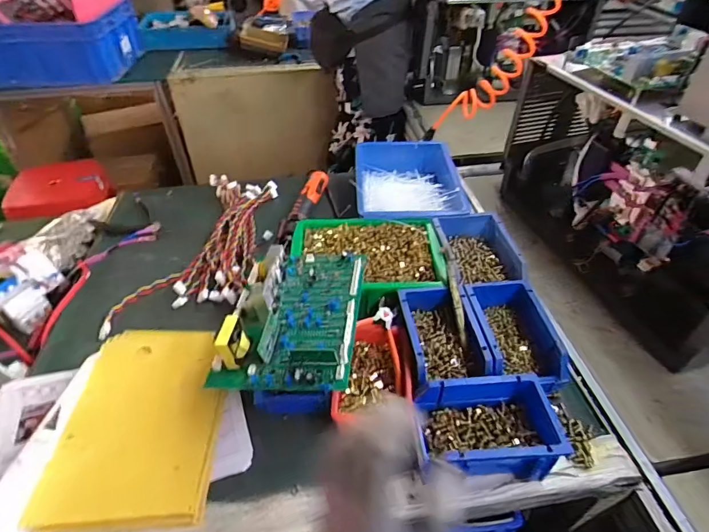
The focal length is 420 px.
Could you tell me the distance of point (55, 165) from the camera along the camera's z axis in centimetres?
179.0

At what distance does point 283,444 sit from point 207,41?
5.745 feet

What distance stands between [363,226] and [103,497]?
1.734 ft

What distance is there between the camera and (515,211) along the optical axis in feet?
3.030

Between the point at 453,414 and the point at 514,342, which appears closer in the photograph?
the point at 453,414

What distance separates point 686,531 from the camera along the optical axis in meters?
0.465

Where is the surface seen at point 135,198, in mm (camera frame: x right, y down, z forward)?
(-483, -148, 928)

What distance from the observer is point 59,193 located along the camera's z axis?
1.529 metres

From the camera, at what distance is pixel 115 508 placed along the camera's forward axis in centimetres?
46.3

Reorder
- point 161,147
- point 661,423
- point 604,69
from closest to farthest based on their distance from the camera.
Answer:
point 661,423 < point 604,69 < point 161,147

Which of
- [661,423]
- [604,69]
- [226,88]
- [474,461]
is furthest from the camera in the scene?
[226,88]

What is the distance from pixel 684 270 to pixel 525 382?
1.151 ft

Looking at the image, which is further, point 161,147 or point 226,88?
point 161,147

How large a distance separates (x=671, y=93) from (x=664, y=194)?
147 millimetres

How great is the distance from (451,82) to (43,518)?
4.752 ft

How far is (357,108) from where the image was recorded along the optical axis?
52.18 inches

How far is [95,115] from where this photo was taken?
7.723 ft

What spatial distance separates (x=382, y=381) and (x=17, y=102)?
185.7cm

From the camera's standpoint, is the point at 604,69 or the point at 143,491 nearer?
the point at 143,491

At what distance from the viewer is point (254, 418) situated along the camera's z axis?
21.92 inches

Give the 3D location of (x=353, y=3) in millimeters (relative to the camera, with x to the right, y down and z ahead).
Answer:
(-4, -734, 1177)

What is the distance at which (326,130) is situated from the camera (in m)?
1.679

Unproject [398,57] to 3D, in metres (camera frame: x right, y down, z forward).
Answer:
(0.139, -0.656, 1.322)
